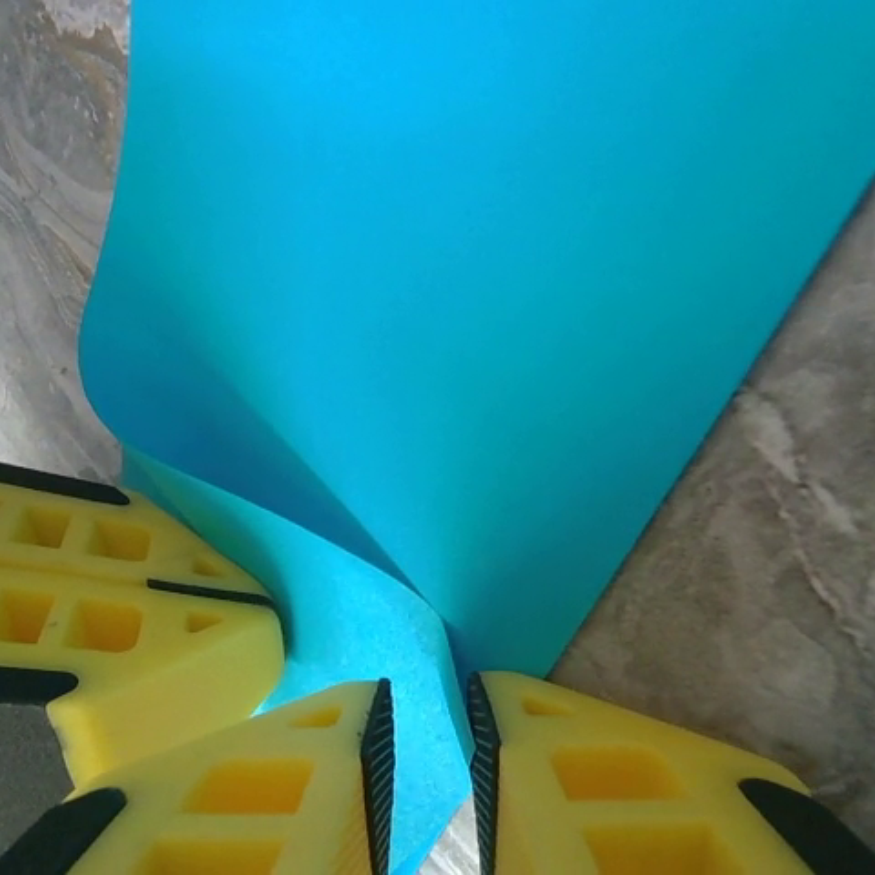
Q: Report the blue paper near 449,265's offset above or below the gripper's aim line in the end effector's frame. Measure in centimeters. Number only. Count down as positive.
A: -6
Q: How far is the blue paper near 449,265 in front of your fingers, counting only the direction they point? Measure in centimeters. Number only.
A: 1
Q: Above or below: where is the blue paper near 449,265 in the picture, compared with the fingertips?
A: above
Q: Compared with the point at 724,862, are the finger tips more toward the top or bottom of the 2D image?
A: top
